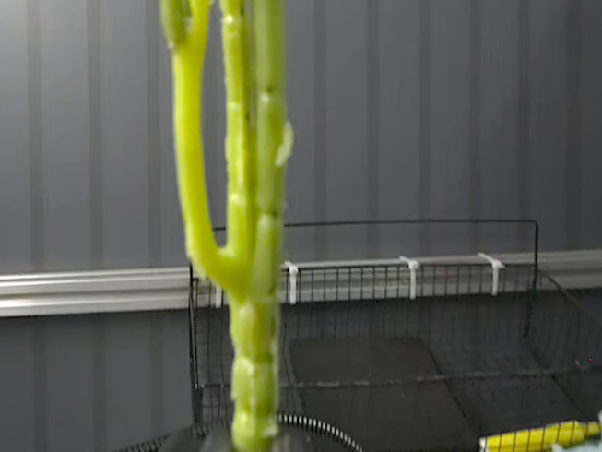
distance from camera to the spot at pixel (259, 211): 8.1 cm
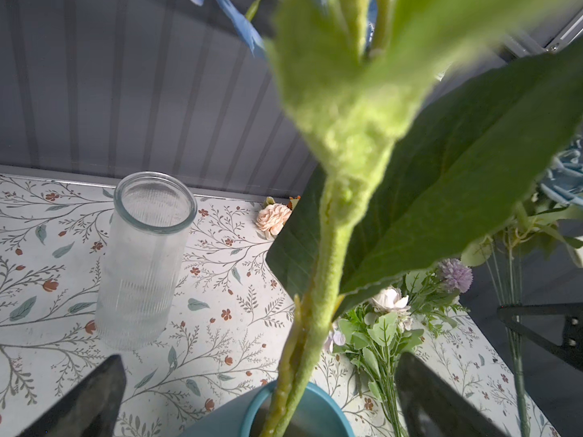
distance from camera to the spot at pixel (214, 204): 53.8 cm
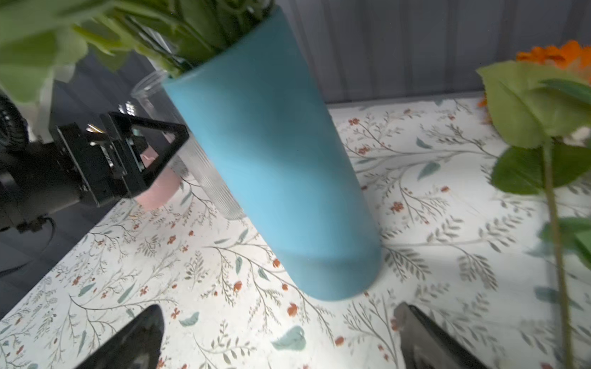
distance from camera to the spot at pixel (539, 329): 17.2 cm
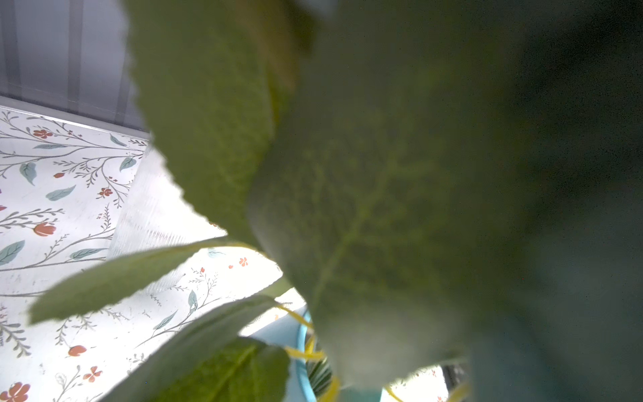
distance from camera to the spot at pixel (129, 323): 24.9 cm
